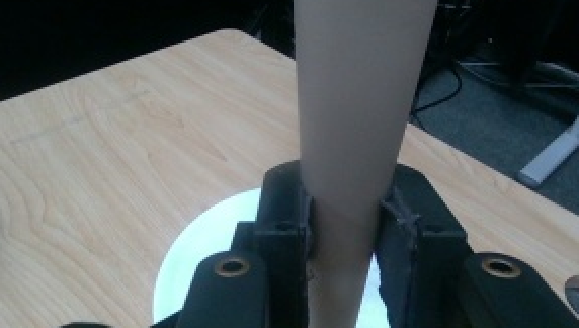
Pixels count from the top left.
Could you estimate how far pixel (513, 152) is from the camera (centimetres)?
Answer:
about 142.7 centimetres
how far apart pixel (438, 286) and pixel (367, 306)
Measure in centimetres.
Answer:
about 24.2 centimetres
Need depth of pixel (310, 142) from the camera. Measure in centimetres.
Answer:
about 8.4 centimetres
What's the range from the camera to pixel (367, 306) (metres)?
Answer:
about 0.304 metres
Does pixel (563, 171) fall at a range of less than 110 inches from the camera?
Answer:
yes
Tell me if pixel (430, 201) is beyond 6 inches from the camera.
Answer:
no
